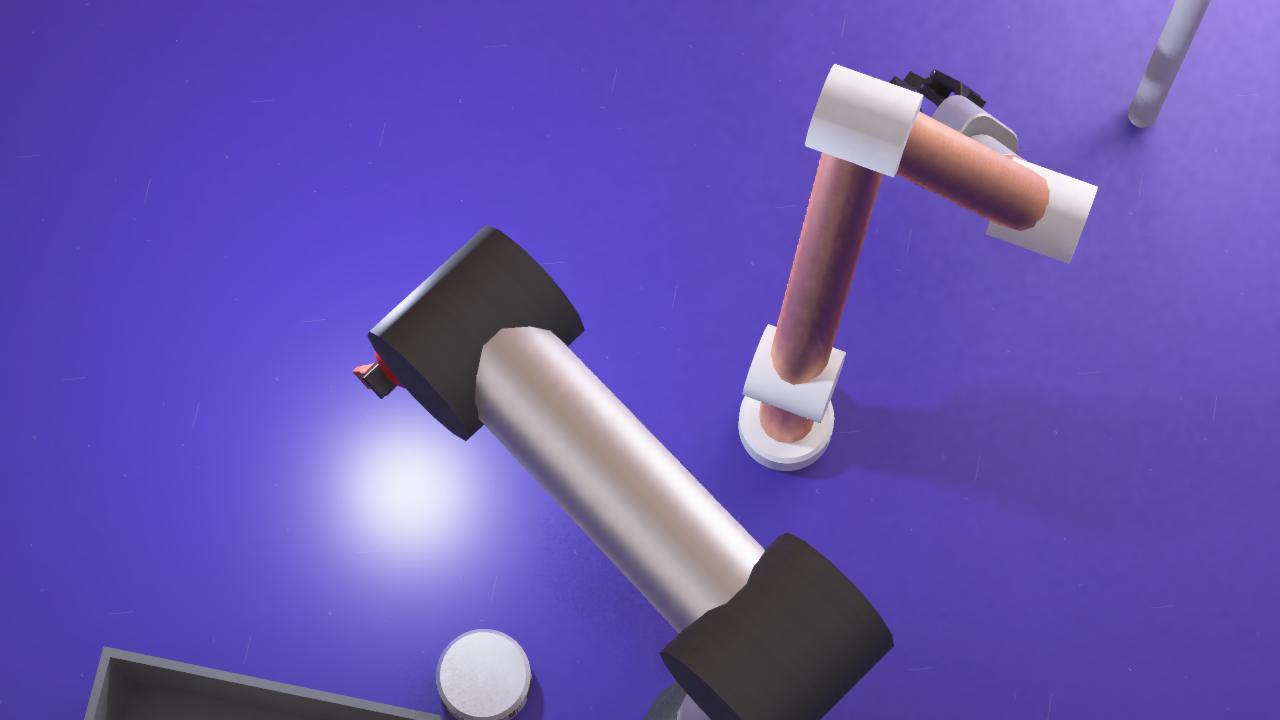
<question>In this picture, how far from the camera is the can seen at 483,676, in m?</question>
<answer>Approximately 2.50 metres.</answer>
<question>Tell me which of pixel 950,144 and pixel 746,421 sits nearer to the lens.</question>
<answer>Pixel 950,144.</answer>
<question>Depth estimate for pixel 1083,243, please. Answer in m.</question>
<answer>Approximately 2.66 metres.</answer>
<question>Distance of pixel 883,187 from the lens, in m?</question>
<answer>Approximately 2.67 metres.</answer>
